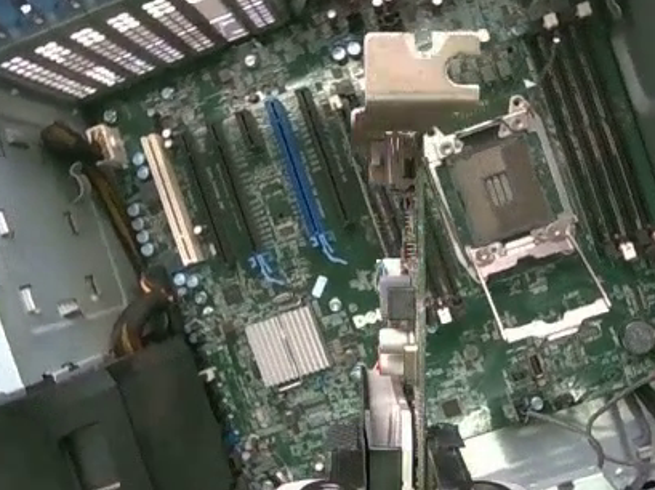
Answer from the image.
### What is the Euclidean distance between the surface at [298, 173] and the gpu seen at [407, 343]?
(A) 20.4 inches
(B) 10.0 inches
(B) 10.0 inches

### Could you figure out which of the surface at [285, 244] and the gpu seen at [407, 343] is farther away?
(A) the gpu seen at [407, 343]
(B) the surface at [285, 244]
(B) the surface at [285, 244]

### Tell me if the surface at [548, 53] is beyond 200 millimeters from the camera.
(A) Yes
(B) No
(A) Yes

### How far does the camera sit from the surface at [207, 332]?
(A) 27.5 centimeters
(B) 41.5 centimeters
(B) 41.5 centimeters

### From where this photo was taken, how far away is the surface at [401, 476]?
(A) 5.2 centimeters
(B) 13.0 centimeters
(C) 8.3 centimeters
(B) 13.0 centimeters

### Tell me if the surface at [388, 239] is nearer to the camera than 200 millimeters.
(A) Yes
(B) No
(B) No

